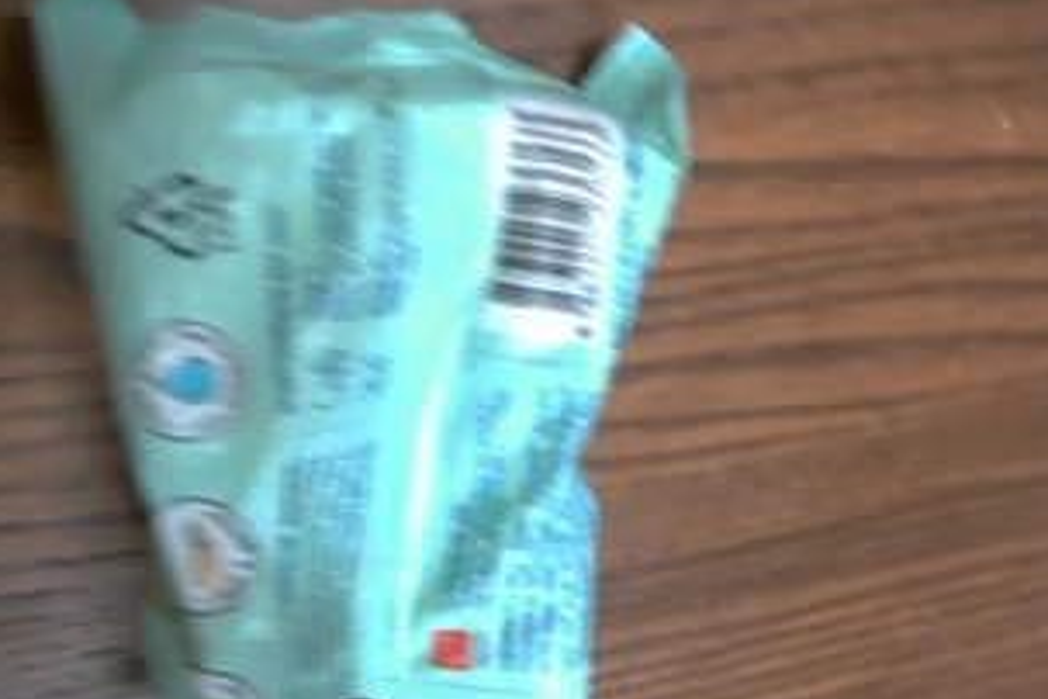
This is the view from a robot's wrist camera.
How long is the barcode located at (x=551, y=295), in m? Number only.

0.027

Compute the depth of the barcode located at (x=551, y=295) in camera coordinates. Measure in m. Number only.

0.131

